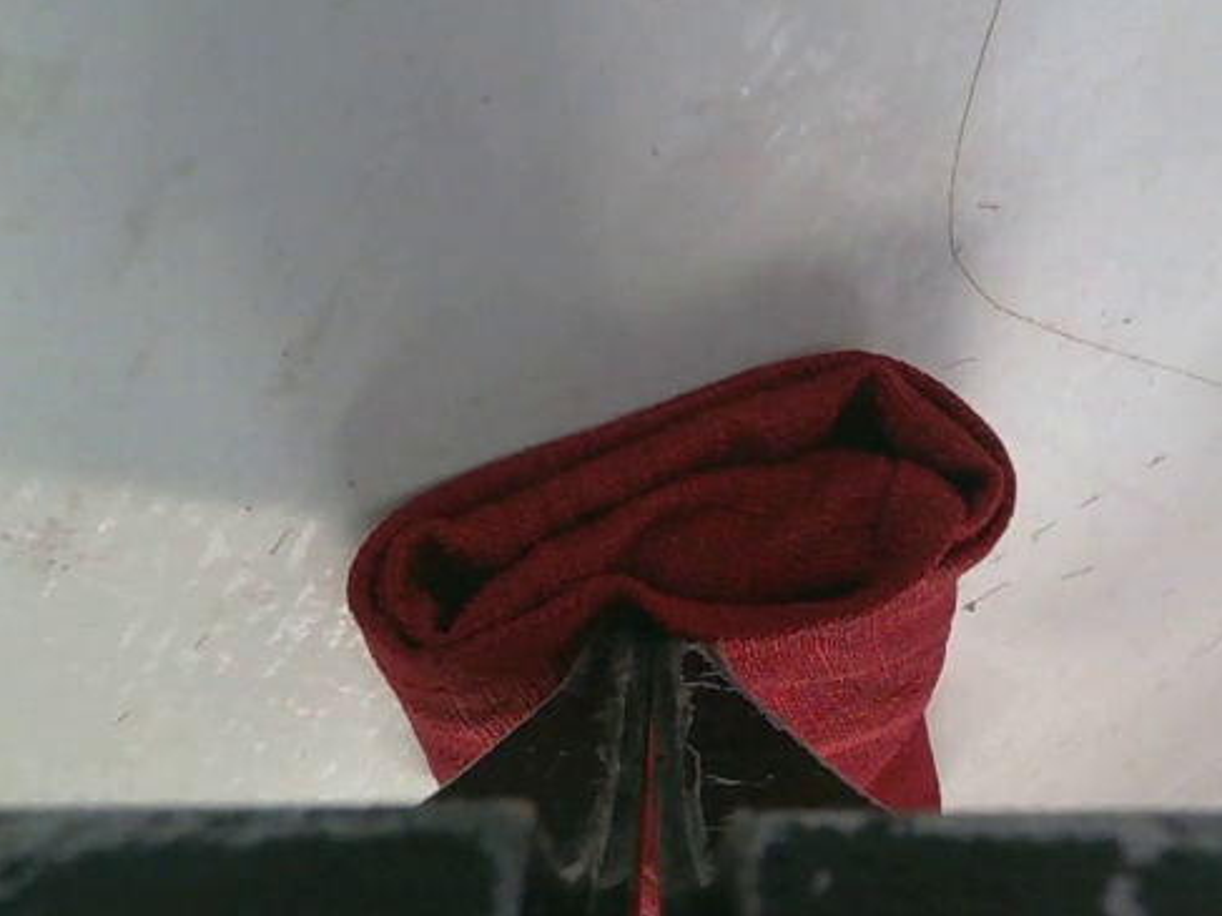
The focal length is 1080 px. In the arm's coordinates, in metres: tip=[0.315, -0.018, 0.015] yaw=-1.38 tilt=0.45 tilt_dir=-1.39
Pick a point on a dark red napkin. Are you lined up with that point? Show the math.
Dark red napkin: at (781, 508)
Where the gripper would land: (629, 565)
Gap right in the image ≈ 0.014 m
Gap up in the image ≈ 0.023 m
Image right, in the arm's axes = (cos(yaw), sin(yaw)) = (cos(-1.38), sin(-1.38)) = (0.190, -0.982)
Image up, in the arm's axes = (-sin(yaw), cos(yaw)) = (0.982, 0.190)
Move = gap right × image right + gap up × image up = 0.014 × (0.190, -0.982) + 0.023 × (0.982, 0.190) = (0.025, -0.009) m
Target = tip + move = (0.315, -0.018) + (0.025, -0.009) = (0.340, -0.027) m
Length of the move = √(0.025² + (-0.009)²) = 0.027 m
Lined up (within 0.02 m)? 0.027 ≥ 0.02, so no
